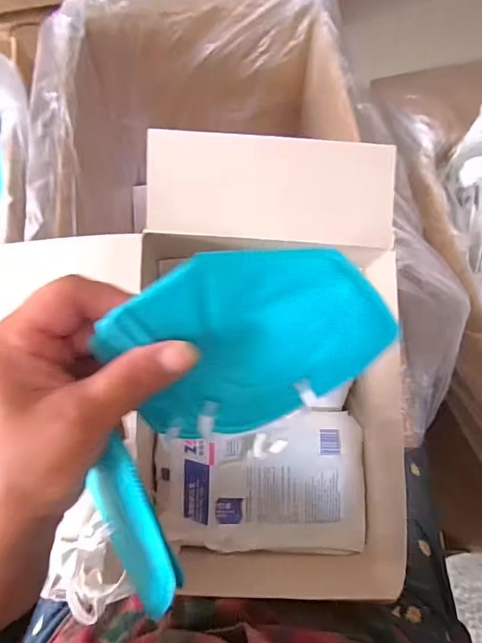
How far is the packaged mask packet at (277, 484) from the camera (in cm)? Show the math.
Endpoints: (154, 481), (364, 482)
Real size ≈ 19.3 cm
Size in the image = √((364 − 154)² + (482 − 481)²) = 210 px
Focal length ≈ 440 px
Distance = focal length × real size / size in the image = 440 × 19.3 / 210 = 40.4 cm
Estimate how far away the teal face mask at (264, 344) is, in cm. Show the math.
Endpoints: (137, 412), (369, 281)
Real size ≈ 13.3 cm
Size in the image = √((369 − 137)² + (412 − 281)²) = 266 px
Distance = focal length × real size / size in the image = 440 × 13.3 / 266 = 22.0 cm
